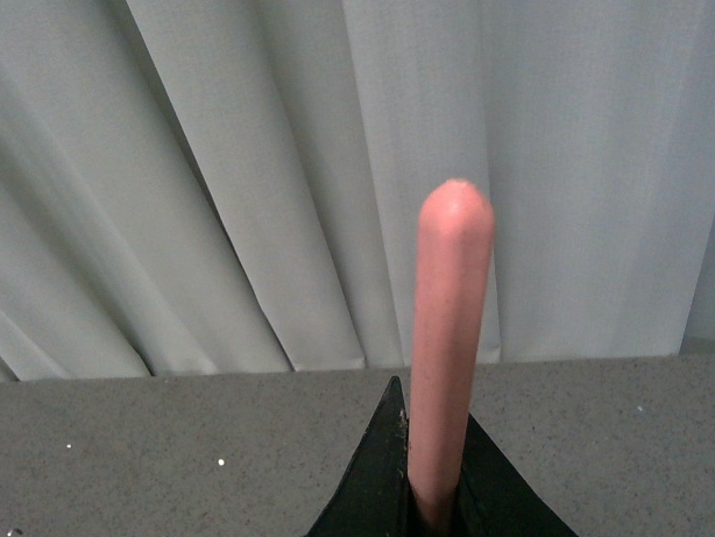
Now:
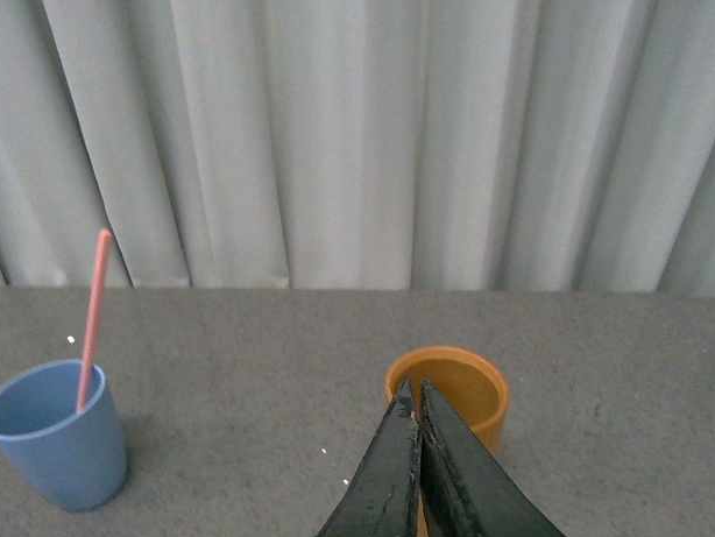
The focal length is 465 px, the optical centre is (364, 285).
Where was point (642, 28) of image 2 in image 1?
out of view
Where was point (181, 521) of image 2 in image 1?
out of view
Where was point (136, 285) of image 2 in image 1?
[299, 370]
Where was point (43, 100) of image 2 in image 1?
[161, 175]
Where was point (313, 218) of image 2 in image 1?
[543, 273]
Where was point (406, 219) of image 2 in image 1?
[698, 263]
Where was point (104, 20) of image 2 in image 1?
[233, 46]
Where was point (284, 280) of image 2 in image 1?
[495, 352]
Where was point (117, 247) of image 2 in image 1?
[273, 334]
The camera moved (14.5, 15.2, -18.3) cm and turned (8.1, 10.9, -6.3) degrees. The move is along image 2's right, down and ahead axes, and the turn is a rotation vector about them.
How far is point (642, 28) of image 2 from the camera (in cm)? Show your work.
In image 1: out of view, so can't triangulate
Depth by eye ≈ 51.0 cm
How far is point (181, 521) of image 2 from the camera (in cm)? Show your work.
In image 1: out of view, so can't triangulate
Depth by eye ≈ 36.3 cm
